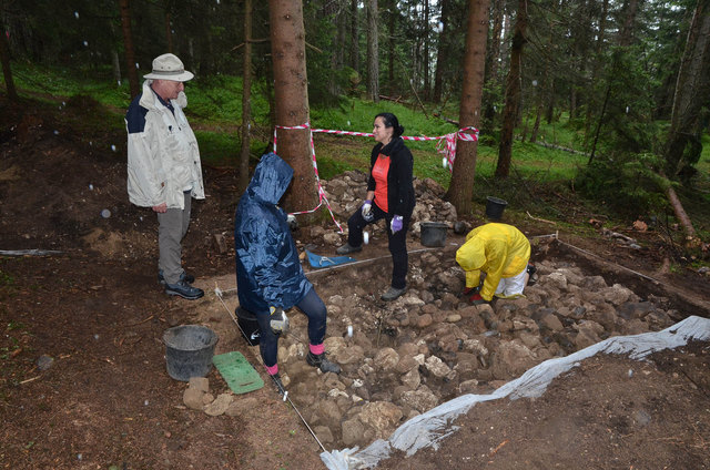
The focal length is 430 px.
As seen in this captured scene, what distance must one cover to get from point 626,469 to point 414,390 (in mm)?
1490

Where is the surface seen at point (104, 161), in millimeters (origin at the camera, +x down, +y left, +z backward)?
(-1113, 3774, -6531)

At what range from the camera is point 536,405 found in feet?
10.9

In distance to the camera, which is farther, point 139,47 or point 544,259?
point 139,47

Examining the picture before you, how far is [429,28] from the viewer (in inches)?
927

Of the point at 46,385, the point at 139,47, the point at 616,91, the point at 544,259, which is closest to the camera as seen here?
the point at 46,385

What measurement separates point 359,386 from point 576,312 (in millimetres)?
2661

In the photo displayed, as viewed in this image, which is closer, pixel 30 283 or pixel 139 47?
pixel 30 283

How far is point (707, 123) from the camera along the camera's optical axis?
10.2 meters

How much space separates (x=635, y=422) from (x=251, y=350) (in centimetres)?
308

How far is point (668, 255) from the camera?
6.34 m

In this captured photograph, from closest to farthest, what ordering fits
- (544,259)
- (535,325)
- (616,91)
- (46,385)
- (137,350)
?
(46,385), (137,350), (535,325), (544,259), (616,91)

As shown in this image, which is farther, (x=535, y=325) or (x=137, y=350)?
(x=535, y=325)

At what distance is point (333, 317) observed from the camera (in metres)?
4.45

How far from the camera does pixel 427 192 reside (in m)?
7.62

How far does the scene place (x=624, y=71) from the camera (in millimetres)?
9094

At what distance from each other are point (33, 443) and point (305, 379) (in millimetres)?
1812

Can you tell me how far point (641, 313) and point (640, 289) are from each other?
75 cm

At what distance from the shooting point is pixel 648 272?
5793 millimetres

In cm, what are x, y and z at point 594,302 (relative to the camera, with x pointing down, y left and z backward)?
(76, -271, -491)

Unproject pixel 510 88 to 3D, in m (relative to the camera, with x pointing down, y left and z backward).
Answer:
(-3.17, -3.36, -9.34)

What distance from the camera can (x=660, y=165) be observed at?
8.16 meters

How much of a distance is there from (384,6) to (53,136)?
60.7ft
